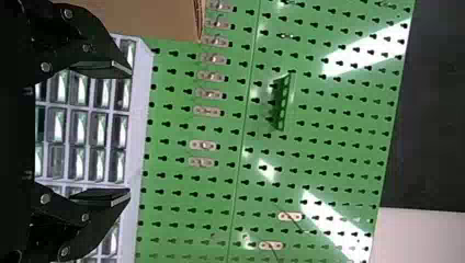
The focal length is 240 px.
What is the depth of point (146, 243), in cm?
72.2
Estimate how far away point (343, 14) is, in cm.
74.5
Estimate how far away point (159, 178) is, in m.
0.709
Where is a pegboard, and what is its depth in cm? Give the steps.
Location: (211, 197)
Edge pixels: (148, 124), (389, 136)
Apparent size = √((389 - 148)² + (136 - 124)²) = 241 px
Actual size ≈ 78.3 cm
Distance = focal length · actual size / apparent size = 240 · 78.3 / 241 = 78.0 cm
